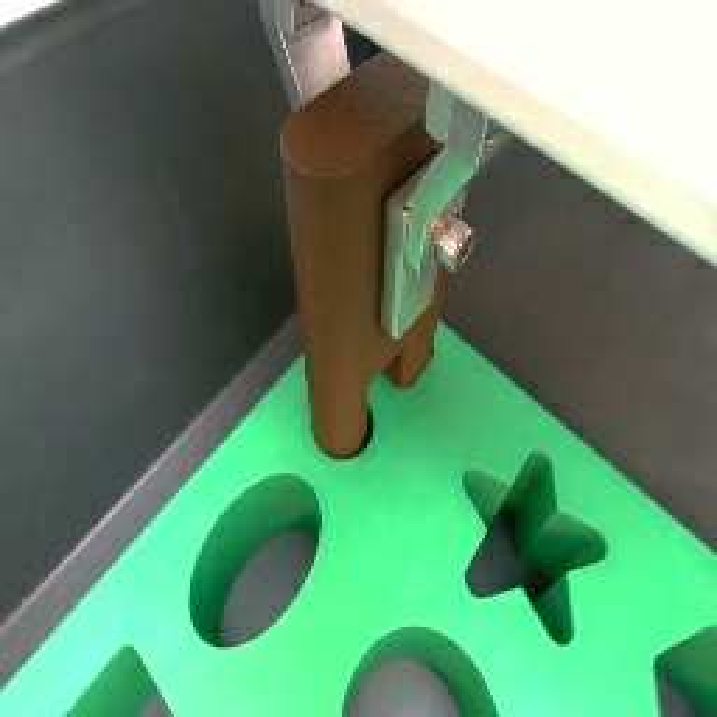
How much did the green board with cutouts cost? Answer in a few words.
Can't tell from the photo
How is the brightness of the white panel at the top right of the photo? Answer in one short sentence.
It is very bright and looks washed out.
Tell me the distance between the green board at (424, 603) and pixel (119, 483). No need to be exact.
16 cm
hey which is further back, pixel (18, 130) or pixel (91, 508)
pixel (91, 508)
Give me the depth of pixel (99, 541). No need to be exact.
21 cm
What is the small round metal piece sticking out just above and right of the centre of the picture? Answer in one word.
Bolt
